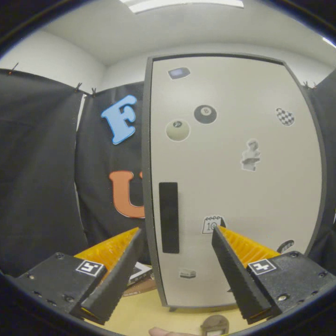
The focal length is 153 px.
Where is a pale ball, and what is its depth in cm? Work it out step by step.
Pixel: (177, 130)
Opposite edges: (165, 130), (189, 130)
Apparent size = 189 − 165 = 24 px
Actual size ≈ 4.4 cm
Depth = focal length × actual size ÷ apparent size = 153 × 4.4 ÷ 24 = 28.1 cm
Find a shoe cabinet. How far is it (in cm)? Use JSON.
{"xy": [239, 181], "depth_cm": 25.0}
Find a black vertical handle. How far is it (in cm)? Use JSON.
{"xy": [169, 218], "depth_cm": 27.2}
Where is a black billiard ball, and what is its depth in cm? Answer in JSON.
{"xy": [205, 114], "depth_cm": 26.1}
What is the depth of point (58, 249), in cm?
71.7
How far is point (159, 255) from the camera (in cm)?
28.1
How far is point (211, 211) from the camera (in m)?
0.259
